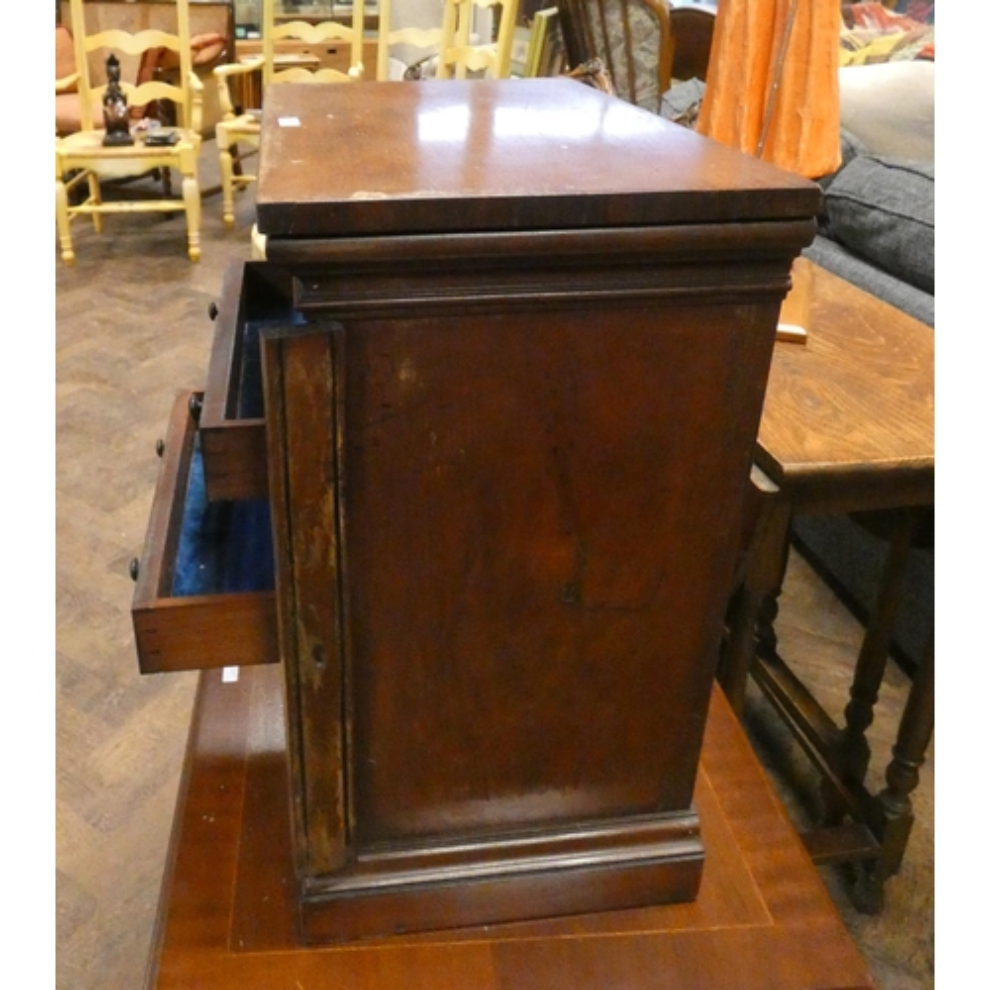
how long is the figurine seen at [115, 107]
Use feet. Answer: About 0.8ft
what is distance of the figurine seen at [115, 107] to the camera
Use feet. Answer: About 13.5ft
